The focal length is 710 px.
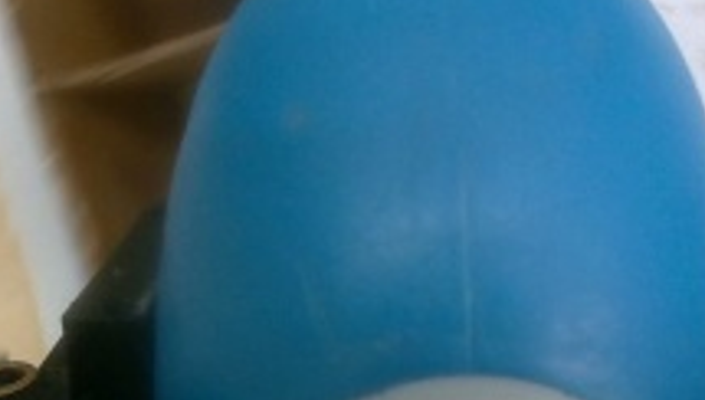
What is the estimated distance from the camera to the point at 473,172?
0.069 metres

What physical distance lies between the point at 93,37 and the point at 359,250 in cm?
29.2

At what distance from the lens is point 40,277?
46.3 centimetres

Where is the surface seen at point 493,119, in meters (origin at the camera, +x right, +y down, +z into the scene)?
(0.014, -0.008, 0.071)

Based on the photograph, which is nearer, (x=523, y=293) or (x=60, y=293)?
(x=523, y=293)

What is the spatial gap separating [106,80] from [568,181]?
229 mm

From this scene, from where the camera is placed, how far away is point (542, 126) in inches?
2.79

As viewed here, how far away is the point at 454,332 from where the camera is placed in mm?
65

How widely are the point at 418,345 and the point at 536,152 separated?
0.022m

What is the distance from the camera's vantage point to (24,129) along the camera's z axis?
0.447m

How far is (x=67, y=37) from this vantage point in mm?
300

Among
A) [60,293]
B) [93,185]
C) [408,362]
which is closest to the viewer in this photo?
[408,362]

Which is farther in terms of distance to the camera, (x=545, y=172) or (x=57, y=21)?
(x=57, y=21)

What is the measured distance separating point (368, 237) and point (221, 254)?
0.052 ft

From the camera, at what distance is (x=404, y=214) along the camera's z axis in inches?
2.70

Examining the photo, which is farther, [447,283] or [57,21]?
[57,21]

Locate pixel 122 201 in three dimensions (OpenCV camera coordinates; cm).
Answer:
(-9.8, 0.1, 30.2)

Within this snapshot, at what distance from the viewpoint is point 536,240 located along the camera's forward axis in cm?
6.8

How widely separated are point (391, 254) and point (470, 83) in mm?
19

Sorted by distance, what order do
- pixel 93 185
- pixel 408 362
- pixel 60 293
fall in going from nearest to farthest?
pixel 408 362
pixel 93 185
pixel 60 293

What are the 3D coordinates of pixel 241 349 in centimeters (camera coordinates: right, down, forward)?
(-1.1, 1.5, 7.0)

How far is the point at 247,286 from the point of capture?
7.1 cm
